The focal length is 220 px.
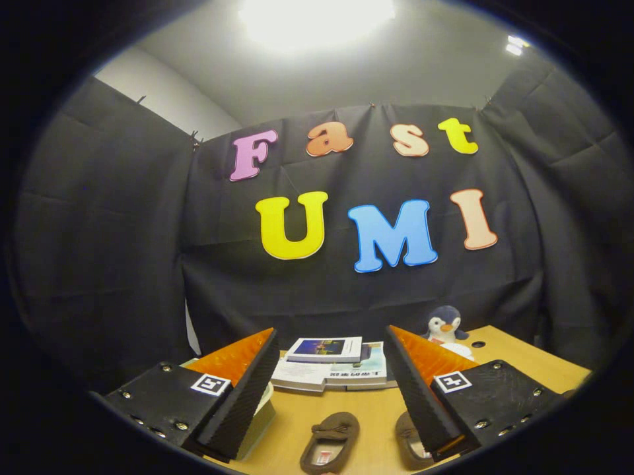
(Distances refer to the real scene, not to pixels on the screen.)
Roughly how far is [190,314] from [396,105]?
1.771 meters

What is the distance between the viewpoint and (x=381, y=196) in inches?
34.57

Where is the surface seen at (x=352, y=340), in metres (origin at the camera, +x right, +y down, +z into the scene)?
(0.114, 0.391, 0.633)

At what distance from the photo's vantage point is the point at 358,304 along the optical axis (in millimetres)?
834

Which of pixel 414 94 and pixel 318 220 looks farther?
pixel 414 94

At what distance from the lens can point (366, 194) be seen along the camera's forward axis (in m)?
0.894

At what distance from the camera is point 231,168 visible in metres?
1.070

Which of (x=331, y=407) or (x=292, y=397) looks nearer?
(x=331, y=407)

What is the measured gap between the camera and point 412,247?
0.814 metres

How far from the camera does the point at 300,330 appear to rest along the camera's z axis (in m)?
0.861

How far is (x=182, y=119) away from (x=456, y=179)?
2086 millimetres

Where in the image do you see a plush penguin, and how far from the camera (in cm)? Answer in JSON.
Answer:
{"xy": [446, 324], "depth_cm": 48.9}

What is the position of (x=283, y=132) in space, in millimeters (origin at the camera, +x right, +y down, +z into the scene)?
(-191, -657, 1050)

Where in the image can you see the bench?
[366,410]

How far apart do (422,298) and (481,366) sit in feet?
2.700

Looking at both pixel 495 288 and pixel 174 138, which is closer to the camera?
pixel 495 288

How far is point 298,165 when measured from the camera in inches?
39.10

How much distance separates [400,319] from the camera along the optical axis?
778 millimetres

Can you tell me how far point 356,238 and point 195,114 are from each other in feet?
6.529
